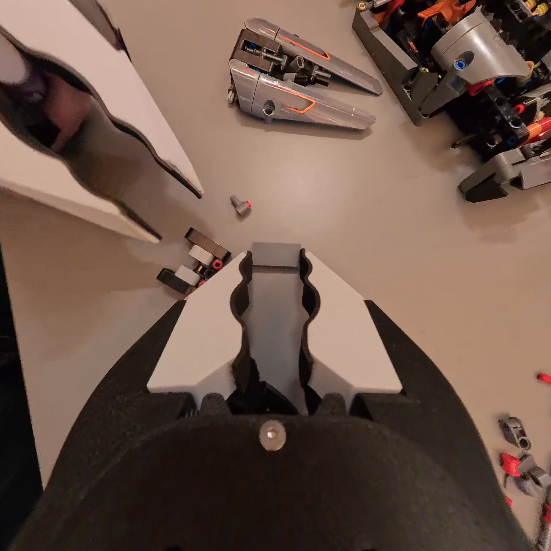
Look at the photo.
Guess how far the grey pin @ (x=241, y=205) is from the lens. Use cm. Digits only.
15.8
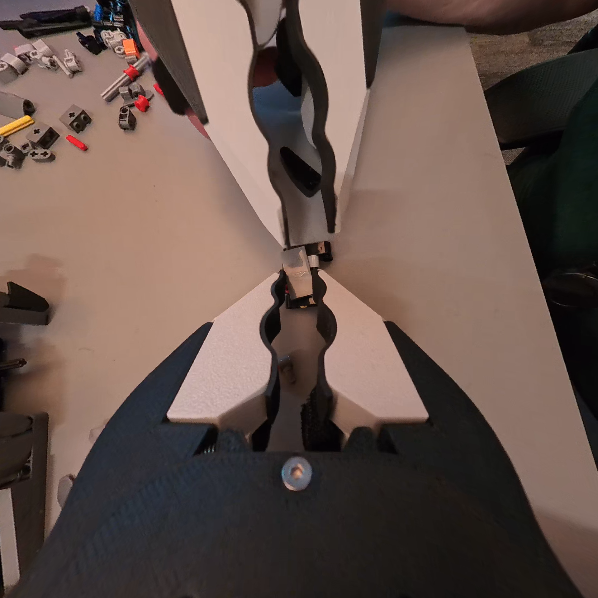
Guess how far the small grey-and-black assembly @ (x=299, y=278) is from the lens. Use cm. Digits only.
15.2
